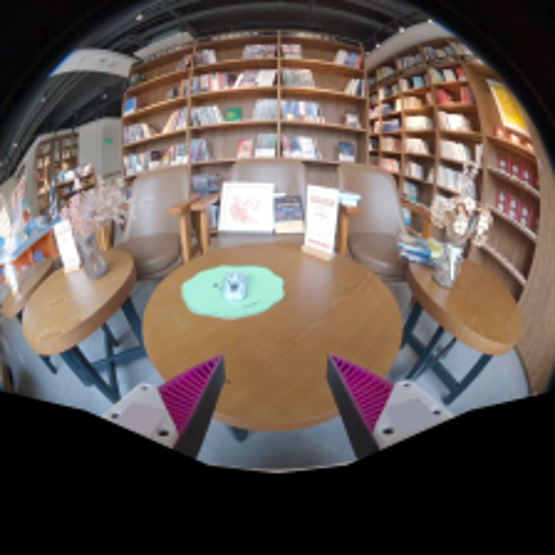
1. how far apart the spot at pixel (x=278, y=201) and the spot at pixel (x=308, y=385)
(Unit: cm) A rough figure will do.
Best guess: 104 cm.
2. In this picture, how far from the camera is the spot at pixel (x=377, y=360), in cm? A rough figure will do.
34 cm.
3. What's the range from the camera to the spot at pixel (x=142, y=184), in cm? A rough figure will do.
I'd say 113 cm.
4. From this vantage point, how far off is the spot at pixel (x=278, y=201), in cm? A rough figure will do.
The depth is 116 cm.
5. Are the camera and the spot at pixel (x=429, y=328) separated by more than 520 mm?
Yep.
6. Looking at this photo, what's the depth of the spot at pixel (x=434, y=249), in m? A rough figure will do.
It's about 0.69 m away.
